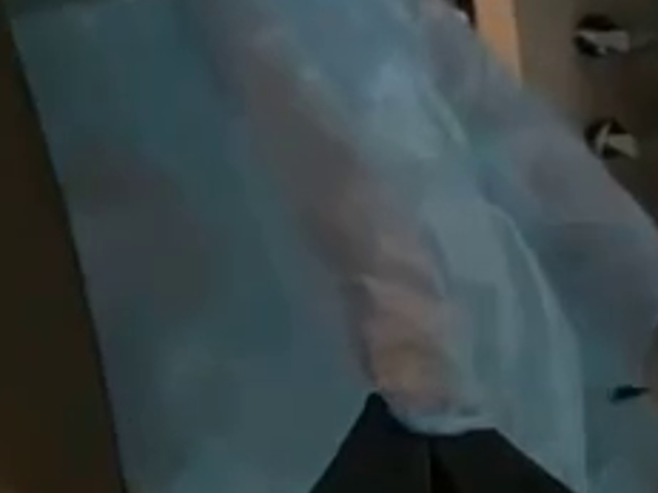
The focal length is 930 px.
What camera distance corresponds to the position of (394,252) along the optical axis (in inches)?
4.15

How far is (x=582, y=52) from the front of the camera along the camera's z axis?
2.755 meters

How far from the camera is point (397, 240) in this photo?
10.6cm

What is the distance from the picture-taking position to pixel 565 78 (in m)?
2.637

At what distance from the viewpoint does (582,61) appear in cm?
274.5

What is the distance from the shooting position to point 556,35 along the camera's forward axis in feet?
8.595
